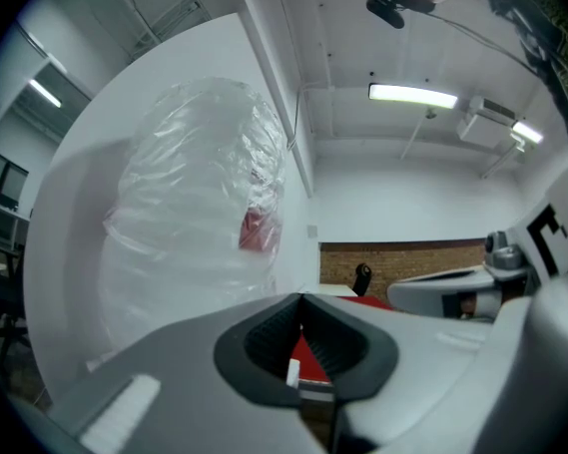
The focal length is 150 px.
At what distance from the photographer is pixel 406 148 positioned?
1839 millimetres

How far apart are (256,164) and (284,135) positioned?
1.113 m

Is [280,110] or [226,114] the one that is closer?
[226,114]

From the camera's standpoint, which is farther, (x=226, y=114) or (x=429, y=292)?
(x=226, y=114)

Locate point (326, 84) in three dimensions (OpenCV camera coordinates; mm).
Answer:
(458, -1623, 1256)

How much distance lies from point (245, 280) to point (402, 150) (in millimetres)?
3074

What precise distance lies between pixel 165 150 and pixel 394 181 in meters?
2.793

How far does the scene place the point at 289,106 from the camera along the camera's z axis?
1.024 meters

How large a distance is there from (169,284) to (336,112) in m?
2.359

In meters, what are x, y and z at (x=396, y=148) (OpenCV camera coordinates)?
(1.899, -1.338, 1.961)

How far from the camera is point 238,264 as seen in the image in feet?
0.500

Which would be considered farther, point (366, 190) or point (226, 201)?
point (366, 190)

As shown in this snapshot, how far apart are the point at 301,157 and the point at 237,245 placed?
1.511 metres

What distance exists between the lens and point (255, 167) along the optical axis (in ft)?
0.575

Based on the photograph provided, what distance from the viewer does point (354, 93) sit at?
1.329m

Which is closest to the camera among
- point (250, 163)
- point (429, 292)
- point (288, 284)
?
point (429, 292)

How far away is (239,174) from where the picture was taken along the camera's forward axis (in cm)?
15.9

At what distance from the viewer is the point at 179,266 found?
119mm

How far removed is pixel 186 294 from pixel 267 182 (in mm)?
156

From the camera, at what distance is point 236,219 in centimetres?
15.3

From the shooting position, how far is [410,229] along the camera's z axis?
1811 mm

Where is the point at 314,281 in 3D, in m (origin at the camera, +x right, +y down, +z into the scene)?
(0.436, 0.794, 2.070)

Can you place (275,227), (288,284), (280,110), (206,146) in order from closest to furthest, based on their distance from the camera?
(206,146) < (275,227) < (280,110) < (288,284)
